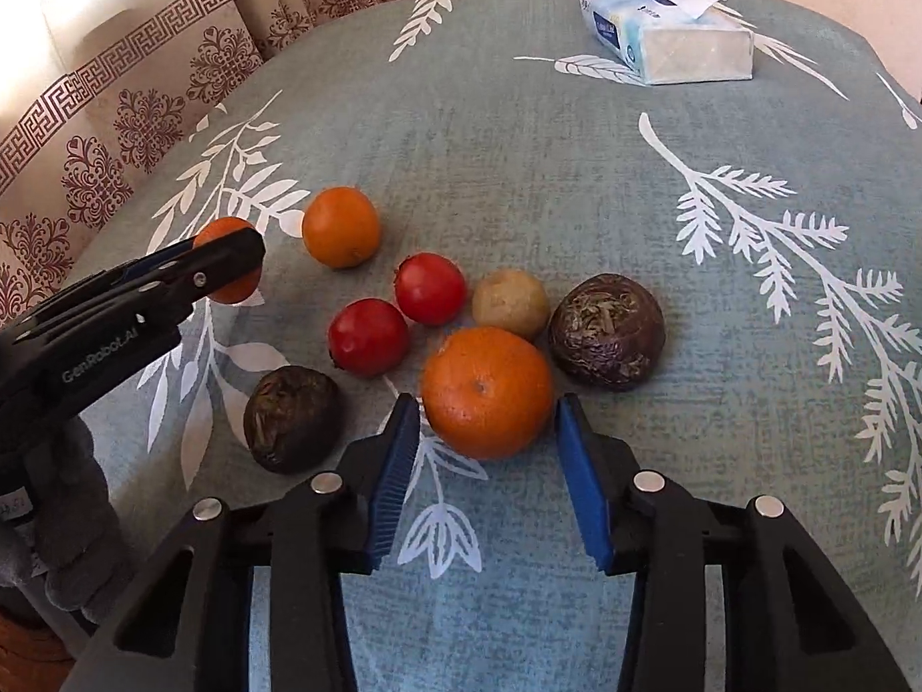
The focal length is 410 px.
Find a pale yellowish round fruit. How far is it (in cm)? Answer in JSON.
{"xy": [510, 303], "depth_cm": 13.1}
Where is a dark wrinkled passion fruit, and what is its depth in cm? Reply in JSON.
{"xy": [607, 328], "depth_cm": 11.9}
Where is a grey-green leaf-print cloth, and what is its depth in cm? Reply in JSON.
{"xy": [488, 146], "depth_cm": 21.8}
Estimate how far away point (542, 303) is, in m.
0.133
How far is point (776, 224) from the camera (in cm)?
14.9
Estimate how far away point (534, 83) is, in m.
0.248
